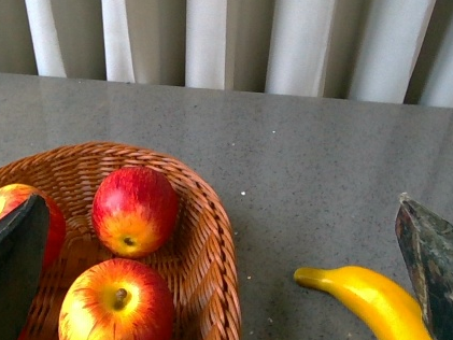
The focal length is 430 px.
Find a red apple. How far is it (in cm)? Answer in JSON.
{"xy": [116, 312], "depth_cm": 25.4}
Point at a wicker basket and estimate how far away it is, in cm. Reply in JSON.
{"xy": [195, 261], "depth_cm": 34.2}
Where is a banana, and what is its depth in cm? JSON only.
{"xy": [371, 296], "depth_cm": 33.0}
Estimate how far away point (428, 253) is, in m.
0.09
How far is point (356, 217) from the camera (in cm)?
44.3
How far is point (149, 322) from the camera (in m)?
0.26
